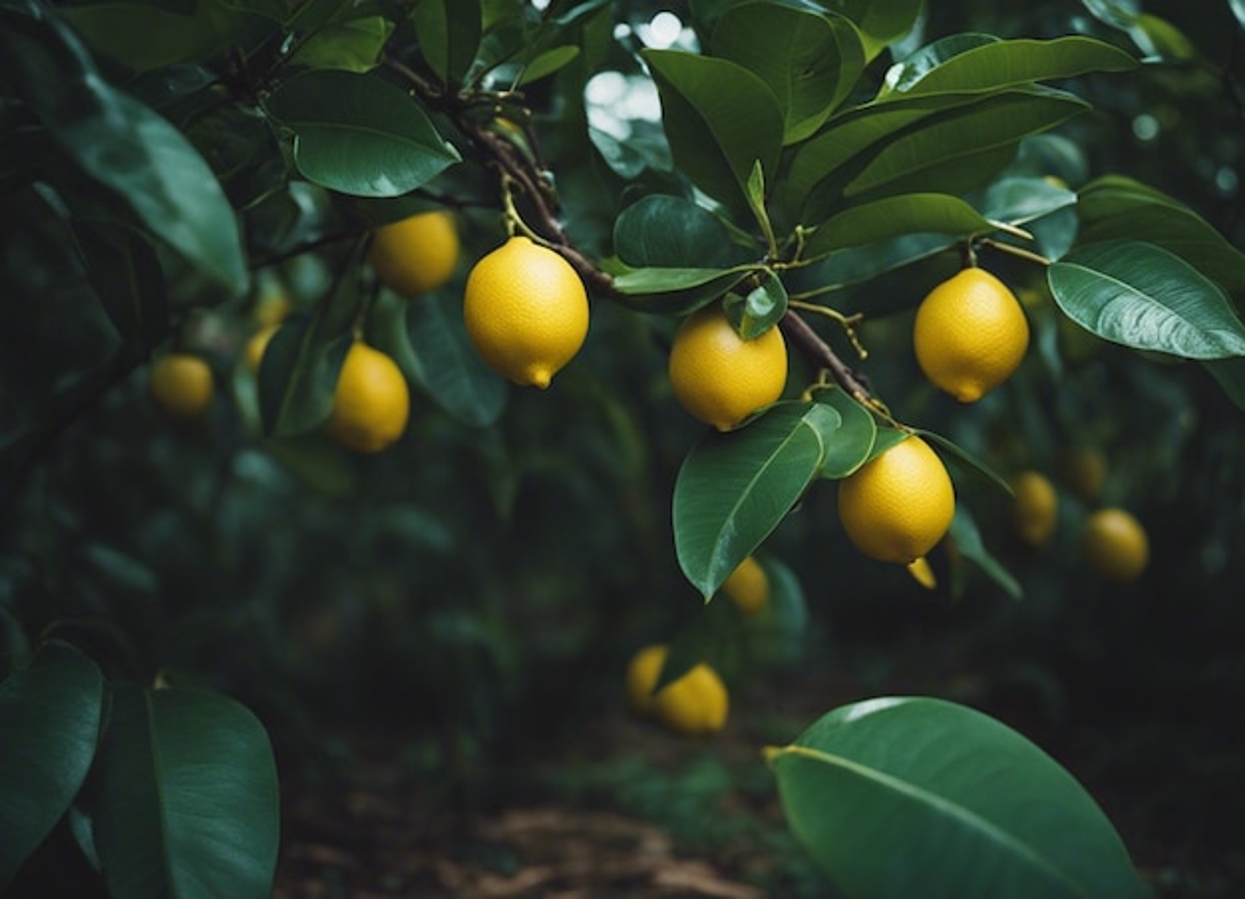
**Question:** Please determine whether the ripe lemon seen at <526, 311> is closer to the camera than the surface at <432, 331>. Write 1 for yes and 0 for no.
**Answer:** 1

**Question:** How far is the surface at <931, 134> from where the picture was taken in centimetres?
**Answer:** Approximately 78.4 cm.

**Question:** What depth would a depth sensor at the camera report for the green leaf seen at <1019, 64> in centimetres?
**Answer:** Approximately 74.7 cm.

